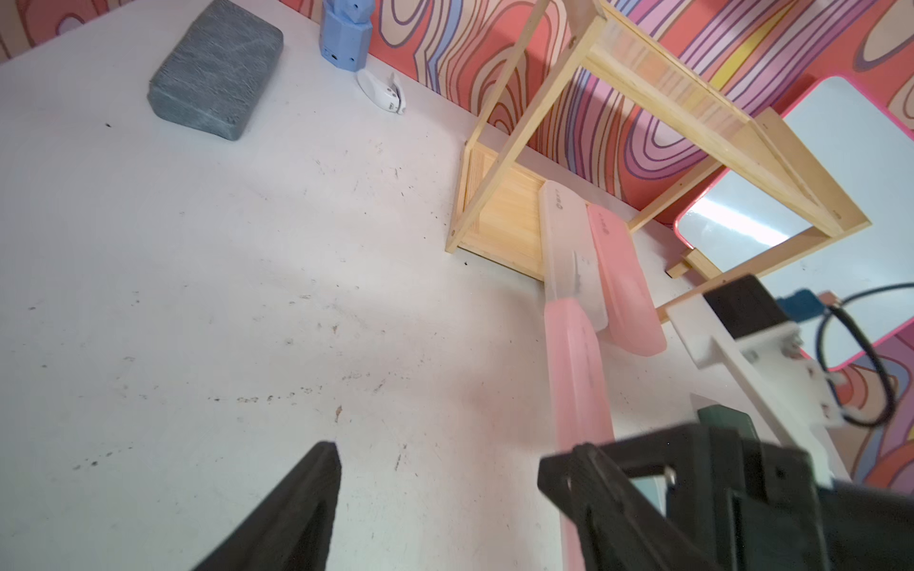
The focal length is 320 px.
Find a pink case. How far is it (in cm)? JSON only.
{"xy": [636, 329], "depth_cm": 37.9}
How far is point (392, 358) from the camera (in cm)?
27.6
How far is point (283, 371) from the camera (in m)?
0.236
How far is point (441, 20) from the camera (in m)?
0.477
